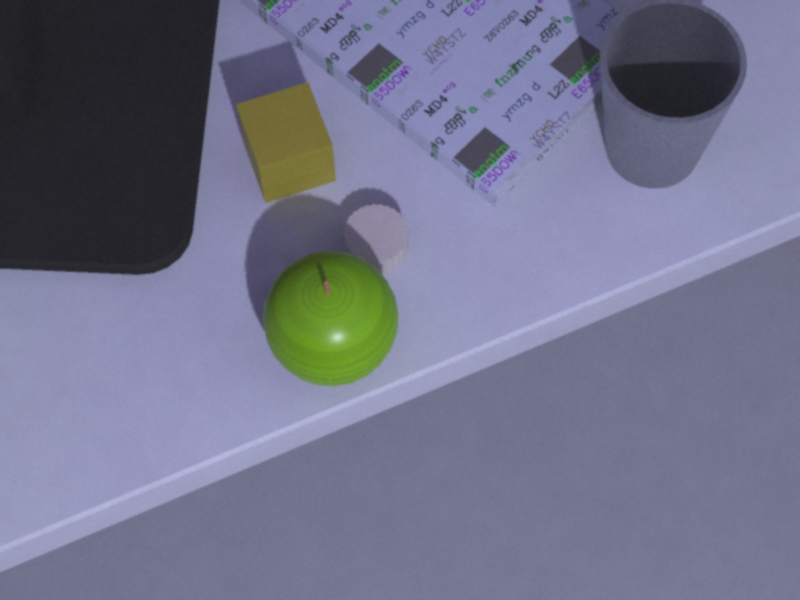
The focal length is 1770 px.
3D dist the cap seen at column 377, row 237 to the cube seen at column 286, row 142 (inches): 2.6
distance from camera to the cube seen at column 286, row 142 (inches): 34.7
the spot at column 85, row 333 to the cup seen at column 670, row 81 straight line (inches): 12.7
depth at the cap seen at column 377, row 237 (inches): 34.9
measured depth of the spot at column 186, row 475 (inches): 33.7
